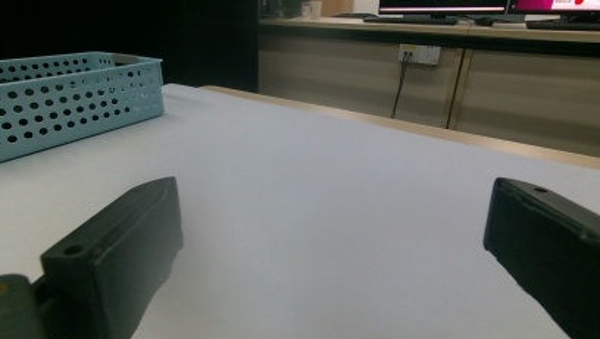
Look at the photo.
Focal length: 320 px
The camera is separated from the basket at (74,101) by 39.5 cm.
Comparing the spot at pixel (93,115) with the spot at pixel (425,261), the nearer to the camera is the spot at pixel (425,261).
The range from the camera to the spot at pixel (522,104) is 130.2 cm.
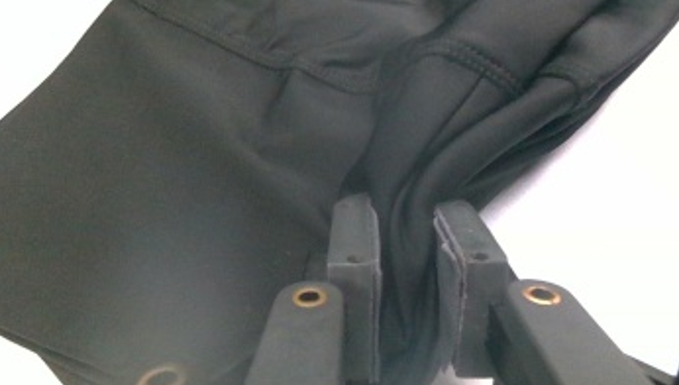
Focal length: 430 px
The camera is separated from the spot at pixel (53,246) by 15.4 cm.
Comparing the spot at pixel (108,295) with the black garment at (191,136), the nearer to the camera is the spot at pixel (108,295).
The range from the camera to the spot at pixel (228,262) is 13.5 cm.
